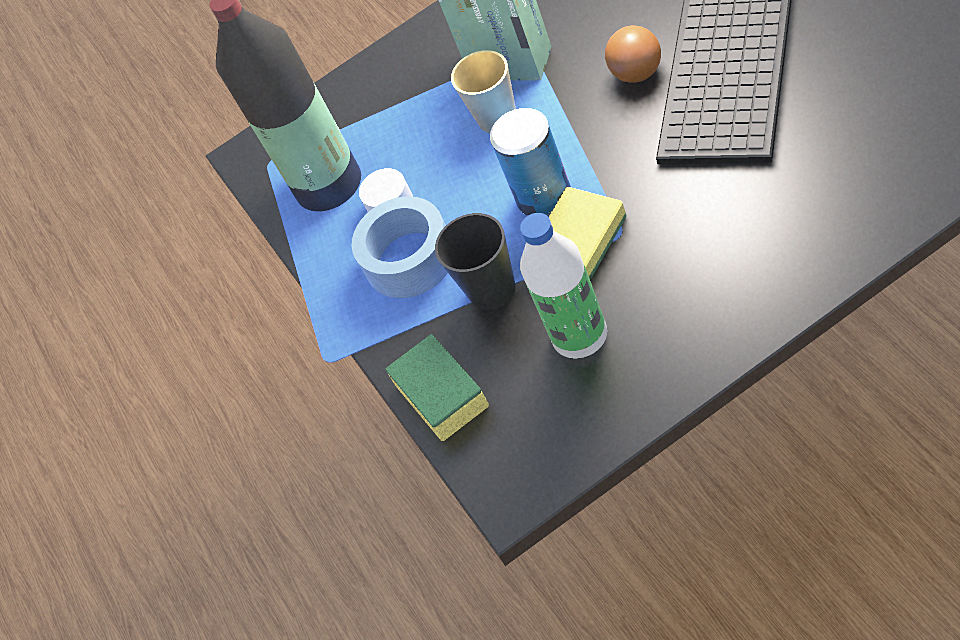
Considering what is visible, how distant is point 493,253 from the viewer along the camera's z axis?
5.077 ft

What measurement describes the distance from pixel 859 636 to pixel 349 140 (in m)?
1.000

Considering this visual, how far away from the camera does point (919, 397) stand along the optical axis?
2151 mm

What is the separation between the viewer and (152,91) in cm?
306.0

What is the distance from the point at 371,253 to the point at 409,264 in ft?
0.233

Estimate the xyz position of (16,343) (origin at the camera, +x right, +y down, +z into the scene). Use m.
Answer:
(-0.917, 0.047, 2.751)

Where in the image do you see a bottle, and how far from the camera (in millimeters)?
(284, 107), 1554 millimeters

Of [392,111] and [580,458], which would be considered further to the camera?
[392,111]

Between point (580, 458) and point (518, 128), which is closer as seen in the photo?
point (580, 458)

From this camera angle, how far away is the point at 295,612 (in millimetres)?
2246

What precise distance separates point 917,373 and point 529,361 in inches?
36.55

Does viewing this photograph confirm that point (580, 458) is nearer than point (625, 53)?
Yes

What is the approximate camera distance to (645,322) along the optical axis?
1481 millimetres

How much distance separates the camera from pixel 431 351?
1.493 meters

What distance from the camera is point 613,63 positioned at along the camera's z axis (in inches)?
64.51

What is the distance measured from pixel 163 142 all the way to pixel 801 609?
5.509 ft

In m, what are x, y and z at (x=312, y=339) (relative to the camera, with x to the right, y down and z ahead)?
(-0.307, 0.036, 2.548)

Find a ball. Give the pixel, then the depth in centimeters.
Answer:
[633,54], 162.3 centimeters

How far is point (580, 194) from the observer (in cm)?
156.5
